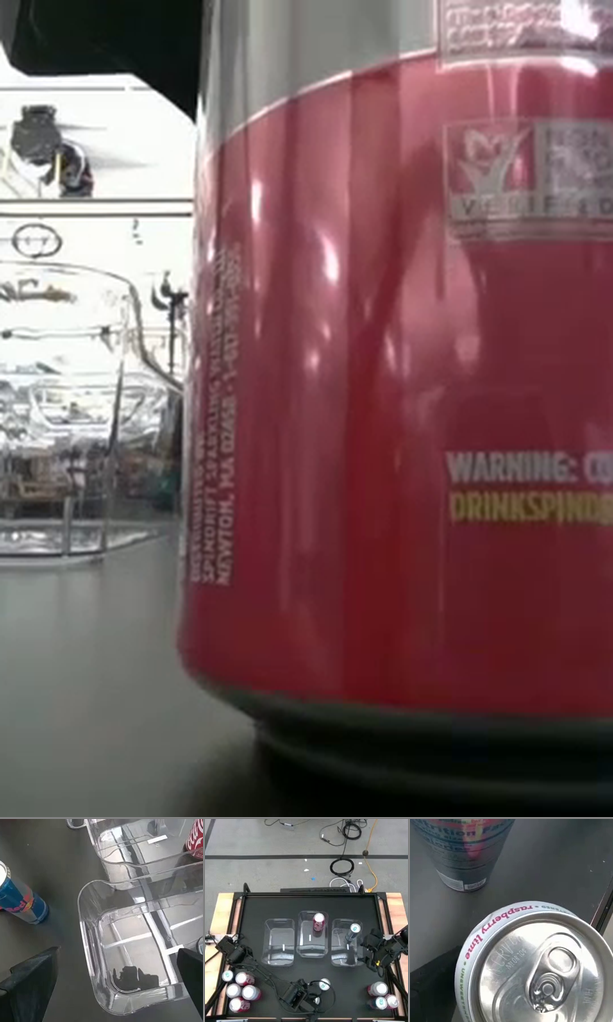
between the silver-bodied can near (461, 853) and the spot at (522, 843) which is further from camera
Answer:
the spot at (522, 843)
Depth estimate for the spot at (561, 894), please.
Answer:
195 millimetres
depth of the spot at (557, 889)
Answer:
194 millimetres
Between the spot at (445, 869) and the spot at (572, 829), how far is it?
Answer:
153 millimetres
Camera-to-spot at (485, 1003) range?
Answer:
61 millimetres
